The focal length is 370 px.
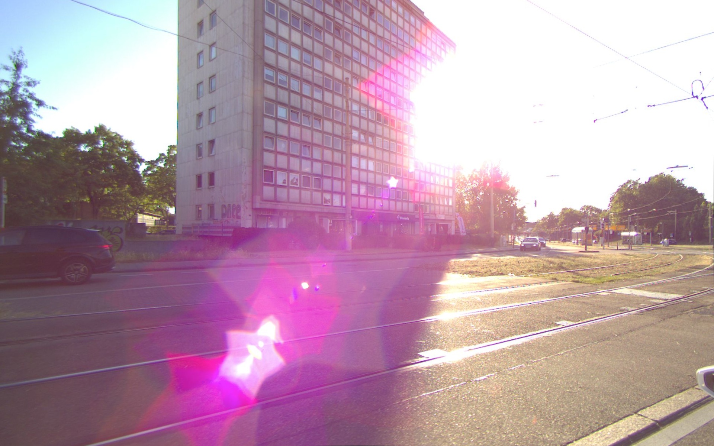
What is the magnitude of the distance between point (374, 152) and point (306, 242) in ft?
70.2

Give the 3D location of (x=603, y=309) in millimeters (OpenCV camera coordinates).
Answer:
(4569, 1505, 6863)

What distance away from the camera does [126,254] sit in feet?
37.6

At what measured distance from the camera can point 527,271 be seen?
1349cm

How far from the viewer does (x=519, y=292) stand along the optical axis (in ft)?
27.7

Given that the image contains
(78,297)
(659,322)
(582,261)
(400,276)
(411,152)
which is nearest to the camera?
(659,322)

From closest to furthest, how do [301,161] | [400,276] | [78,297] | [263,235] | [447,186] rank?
[78,297] → [400,276] → [263,235] → [301,161] → [447,186]

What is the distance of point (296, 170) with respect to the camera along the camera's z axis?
35281mm

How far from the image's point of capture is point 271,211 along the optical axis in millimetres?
34275

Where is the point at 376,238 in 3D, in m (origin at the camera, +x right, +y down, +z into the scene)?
(1.54, 1.13, 32.54)

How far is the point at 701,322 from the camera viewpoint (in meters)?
5.97

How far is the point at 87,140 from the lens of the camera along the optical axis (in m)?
36.9

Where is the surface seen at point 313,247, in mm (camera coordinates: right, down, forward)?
(-3135, 1439, 24824)

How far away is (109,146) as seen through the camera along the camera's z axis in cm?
3879

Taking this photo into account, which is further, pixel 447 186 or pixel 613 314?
pixel 447 186

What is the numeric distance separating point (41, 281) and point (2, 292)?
7.09 feet

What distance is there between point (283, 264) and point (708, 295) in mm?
14280

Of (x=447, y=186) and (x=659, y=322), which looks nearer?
(x=659, y=322)

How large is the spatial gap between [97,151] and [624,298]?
43553mm

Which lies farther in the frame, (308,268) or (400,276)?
(308,268)

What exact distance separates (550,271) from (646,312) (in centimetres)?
695

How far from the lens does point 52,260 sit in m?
10.2

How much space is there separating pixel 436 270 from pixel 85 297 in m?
10.9
